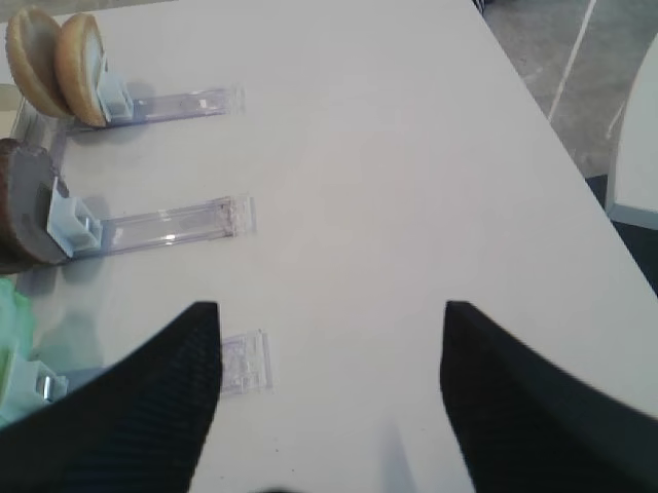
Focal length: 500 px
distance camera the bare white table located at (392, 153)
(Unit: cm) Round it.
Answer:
I'd estimate 44 cm.
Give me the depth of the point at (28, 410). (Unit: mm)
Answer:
297 mm or so.
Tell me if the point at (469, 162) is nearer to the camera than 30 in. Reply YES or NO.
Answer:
YES.
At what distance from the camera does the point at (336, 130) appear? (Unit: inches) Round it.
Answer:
Maybe 18 in.
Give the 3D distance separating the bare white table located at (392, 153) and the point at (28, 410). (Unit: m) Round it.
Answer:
About 0.32 m, straight-line.
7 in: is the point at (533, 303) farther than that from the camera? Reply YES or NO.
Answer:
YES.
